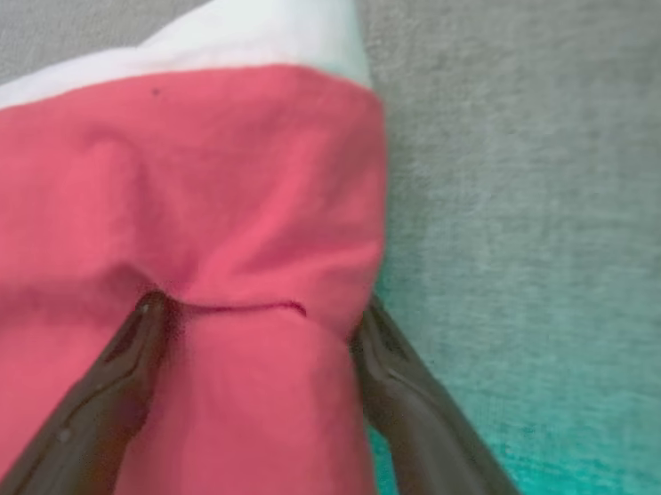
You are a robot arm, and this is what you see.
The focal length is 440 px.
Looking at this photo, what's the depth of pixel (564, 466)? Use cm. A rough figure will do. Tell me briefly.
I'd say 8 centimetres.

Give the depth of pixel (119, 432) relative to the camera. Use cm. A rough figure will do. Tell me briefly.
Its depth is about 7 centimetres.

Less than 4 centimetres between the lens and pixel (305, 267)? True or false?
False

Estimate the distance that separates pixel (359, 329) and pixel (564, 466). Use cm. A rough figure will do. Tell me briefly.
roughly 4 centimetres

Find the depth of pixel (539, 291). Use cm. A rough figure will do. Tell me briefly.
That's 9 centimetres.

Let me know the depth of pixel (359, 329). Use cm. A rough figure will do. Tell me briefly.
Estimated at 9 centimetres.

